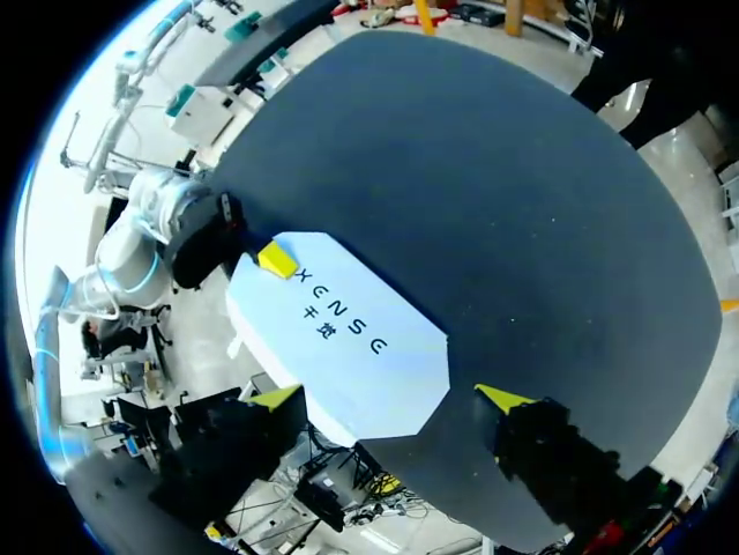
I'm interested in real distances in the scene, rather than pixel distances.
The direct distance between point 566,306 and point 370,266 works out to 267 millimeters.
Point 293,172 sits 371 millimeters from the camera.
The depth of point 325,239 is 308 millimeters.
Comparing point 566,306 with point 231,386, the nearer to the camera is point 566,306.
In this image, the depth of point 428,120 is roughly 303 millimeters.
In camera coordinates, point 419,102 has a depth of 308 millimeters.
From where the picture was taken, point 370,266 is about 322 millimeters away.
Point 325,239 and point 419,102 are 286 millimeters apart.
